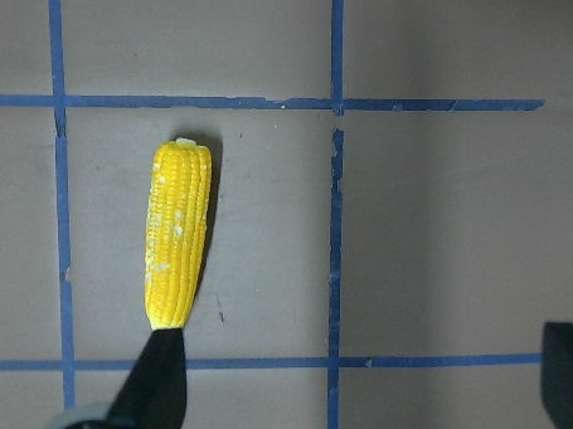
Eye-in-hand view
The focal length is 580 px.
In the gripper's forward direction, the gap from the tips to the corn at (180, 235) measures 30.3 cm.
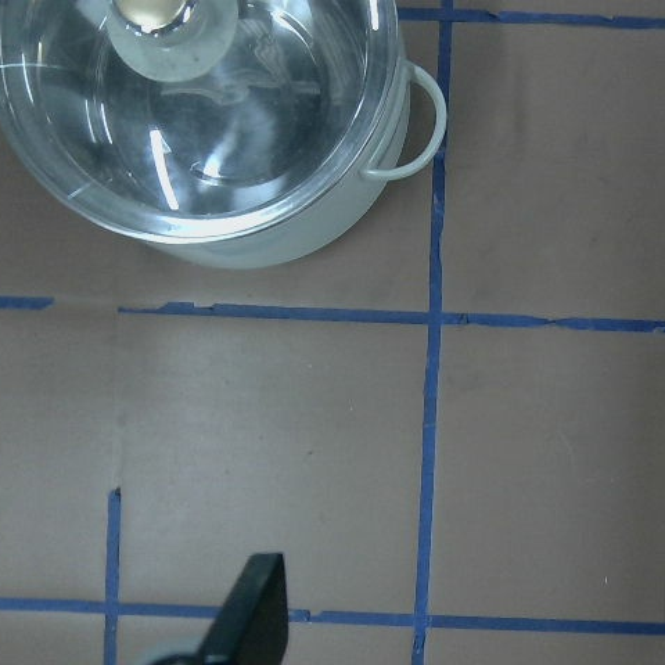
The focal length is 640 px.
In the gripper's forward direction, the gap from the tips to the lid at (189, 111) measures 30.7 cm.
